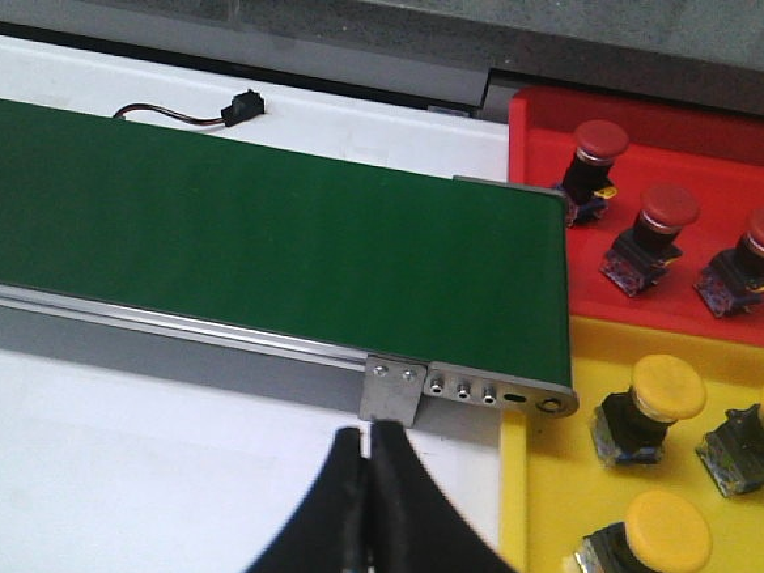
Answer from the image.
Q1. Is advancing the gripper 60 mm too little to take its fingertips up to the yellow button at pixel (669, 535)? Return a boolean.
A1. true

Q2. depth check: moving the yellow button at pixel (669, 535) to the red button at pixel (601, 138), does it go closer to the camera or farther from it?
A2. farther

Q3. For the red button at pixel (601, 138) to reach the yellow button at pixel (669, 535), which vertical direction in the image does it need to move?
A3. down

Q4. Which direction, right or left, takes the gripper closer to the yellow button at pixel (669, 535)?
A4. right

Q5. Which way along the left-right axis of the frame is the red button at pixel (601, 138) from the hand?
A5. right

